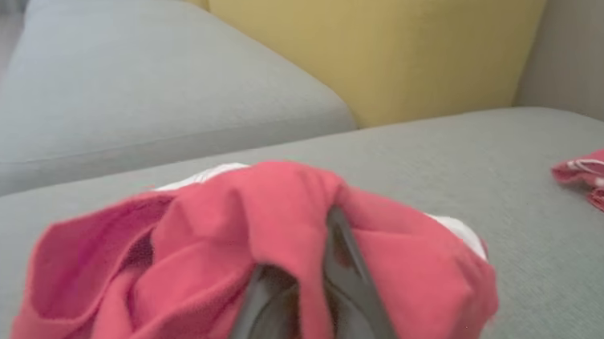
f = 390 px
the spot at pixel (487, 192) observed depth - 35.0 cm
the spot at pixel (535, 136) depth estimate - 48.4 cm
depth at the spot at pixel (160, 143) - 52.9 cm
